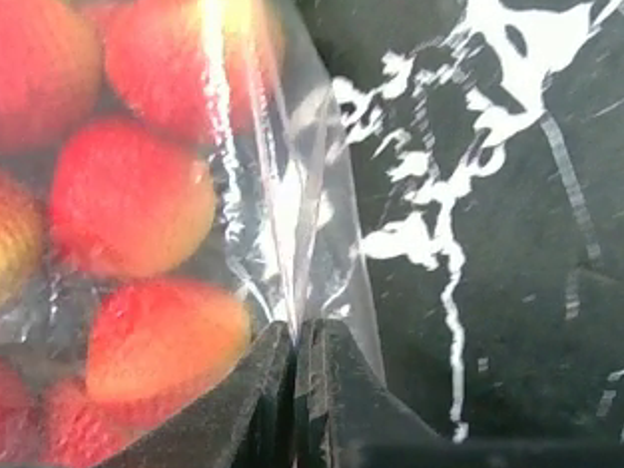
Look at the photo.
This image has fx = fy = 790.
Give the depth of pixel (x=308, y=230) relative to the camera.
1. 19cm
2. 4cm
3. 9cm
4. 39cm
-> 1
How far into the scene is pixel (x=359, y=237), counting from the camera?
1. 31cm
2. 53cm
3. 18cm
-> 3
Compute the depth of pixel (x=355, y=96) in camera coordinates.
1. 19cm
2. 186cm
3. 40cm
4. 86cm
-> 1
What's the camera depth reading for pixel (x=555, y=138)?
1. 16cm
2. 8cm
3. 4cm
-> 1
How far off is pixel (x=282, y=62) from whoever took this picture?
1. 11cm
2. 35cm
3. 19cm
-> 3
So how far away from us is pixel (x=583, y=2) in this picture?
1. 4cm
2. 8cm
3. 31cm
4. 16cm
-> 4
